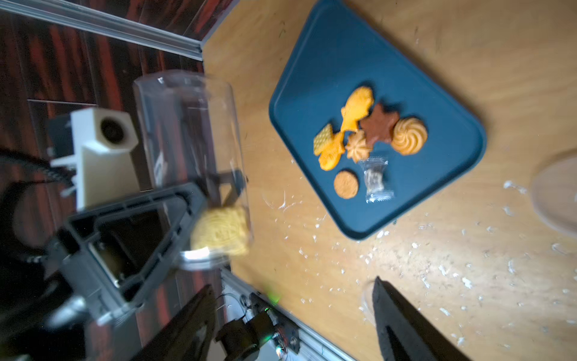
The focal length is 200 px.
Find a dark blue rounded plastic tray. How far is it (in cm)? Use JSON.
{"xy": [343, 53], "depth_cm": 29.9}
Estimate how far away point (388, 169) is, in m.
0.28
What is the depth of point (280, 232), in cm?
47.6
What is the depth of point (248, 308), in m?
0.59
